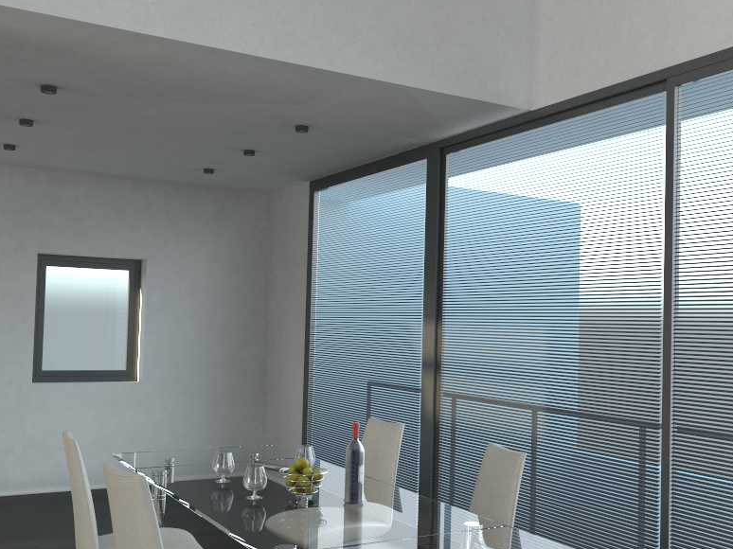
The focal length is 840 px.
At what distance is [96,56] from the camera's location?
13.3ft

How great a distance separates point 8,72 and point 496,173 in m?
2.70

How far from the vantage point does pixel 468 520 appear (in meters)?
3.14

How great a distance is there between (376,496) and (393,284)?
2607mm

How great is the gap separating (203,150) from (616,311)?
3384 mm

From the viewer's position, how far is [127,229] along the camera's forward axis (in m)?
7.51

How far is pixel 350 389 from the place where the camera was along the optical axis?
21.3 ft

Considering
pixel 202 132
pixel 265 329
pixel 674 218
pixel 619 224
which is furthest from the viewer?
pixel 265 329

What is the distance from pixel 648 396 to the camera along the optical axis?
386cm

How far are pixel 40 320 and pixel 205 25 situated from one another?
14.2 ft

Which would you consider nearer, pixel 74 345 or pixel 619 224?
pixel 619 224

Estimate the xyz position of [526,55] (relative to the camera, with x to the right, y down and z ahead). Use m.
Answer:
(0.90, -1.24, 4.73)

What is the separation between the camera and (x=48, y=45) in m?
3.93

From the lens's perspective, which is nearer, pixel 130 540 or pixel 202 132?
pixel 130 540

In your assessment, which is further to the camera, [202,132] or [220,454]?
[202,132]

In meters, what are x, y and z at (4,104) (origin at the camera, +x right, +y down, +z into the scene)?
(-2.12, -0.99, 5.05)

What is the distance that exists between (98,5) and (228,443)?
5029mm

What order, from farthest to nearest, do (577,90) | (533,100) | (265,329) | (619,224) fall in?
(265,329) → (533,100) → (577,90) → (619,224)

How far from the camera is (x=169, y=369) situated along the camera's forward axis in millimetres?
7625

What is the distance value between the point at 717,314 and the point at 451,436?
218 cm

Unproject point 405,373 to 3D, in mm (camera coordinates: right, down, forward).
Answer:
(274, 688, 5812)

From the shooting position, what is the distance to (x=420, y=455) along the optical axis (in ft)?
18.3

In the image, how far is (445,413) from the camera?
17.5ft
